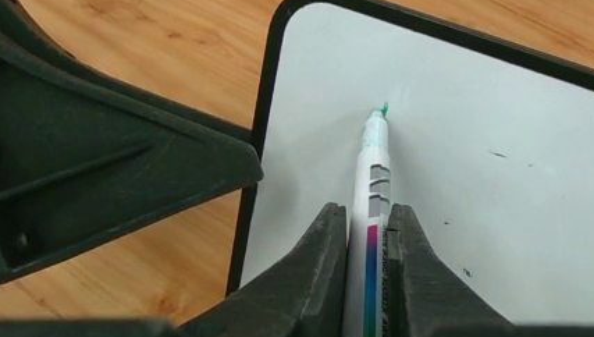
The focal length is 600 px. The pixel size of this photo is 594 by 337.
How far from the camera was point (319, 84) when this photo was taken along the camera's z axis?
0.209m

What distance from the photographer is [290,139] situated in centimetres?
22.2

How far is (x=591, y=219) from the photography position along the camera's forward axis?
0.587 feet

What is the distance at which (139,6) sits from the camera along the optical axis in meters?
0.476

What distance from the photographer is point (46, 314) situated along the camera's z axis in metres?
0.359

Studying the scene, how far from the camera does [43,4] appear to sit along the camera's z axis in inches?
19.14

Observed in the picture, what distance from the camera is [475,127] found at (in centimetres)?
18.8

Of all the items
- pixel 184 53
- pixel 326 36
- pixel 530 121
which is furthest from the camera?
pixel 184 53

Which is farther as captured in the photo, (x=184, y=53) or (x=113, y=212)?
(x=184, y=53)

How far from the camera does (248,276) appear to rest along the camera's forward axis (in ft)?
0.830

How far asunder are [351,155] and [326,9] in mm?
51

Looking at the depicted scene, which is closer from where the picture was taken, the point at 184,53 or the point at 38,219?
the point at 38,219

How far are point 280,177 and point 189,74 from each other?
22.9 centimetres

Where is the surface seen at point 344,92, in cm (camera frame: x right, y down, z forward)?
(1.7, -2.6, 20.6)

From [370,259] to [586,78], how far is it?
10.0cm

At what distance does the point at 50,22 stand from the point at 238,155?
13.28 inches

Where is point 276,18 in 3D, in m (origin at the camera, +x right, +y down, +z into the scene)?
(-0.007, -0.051, 0.207)

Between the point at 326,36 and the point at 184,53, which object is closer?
the point at 326,36

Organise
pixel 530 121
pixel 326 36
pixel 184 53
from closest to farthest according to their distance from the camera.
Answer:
pixel 530 121, pixel 326 36, pixel 184 53

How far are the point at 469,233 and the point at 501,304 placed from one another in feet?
0.094

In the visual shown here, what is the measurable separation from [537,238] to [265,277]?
4.86 inches

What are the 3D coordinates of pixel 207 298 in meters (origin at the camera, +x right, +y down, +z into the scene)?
(-0.048, 0.073, 0.352)

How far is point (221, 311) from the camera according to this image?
0.088 metres
